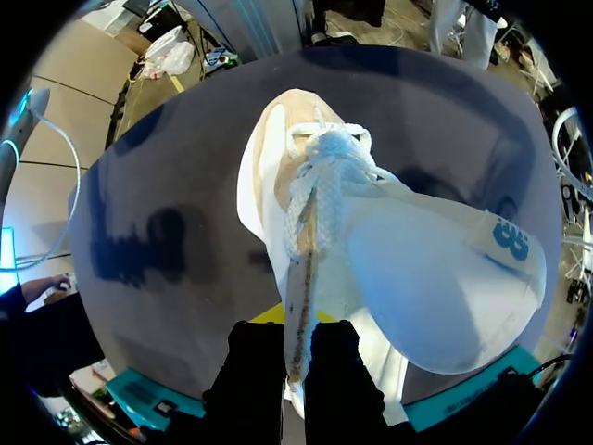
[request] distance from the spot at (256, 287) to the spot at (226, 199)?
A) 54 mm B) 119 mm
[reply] B) 119 mm
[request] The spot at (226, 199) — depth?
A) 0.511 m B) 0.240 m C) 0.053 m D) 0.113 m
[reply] B) 0.240 m
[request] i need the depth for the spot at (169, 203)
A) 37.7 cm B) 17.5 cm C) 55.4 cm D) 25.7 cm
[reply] D) 25.7 cm
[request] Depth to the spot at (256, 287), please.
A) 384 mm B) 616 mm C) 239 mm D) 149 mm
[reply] C) 239 mm
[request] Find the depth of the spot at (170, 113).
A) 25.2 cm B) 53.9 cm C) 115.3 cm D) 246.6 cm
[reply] A) 25.2 cm
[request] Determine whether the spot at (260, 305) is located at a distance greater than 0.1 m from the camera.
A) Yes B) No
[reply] A) Yes
